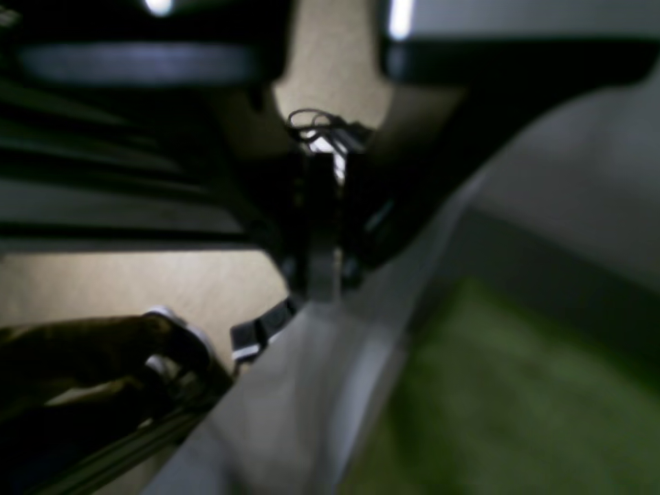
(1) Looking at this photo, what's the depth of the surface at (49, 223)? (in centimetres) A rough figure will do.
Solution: 15
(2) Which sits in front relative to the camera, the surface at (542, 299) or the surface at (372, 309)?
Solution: surface at (542, 299)
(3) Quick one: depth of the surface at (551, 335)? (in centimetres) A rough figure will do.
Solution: 14
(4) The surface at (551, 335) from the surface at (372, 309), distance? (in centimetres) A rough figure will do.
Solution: 7
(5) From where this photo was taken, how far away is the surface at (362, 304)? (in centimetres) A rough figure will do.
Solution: 17
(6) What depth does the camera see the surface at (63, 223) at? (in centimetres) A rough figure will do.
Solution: 16
